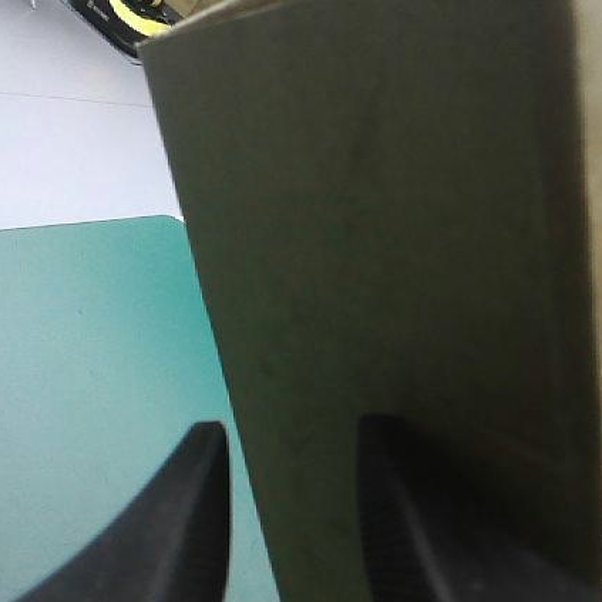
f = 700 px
pre-approach gripper alignment for the board near column 406, row 234 (centimetres) ... right by 1.5 / up by 4.4
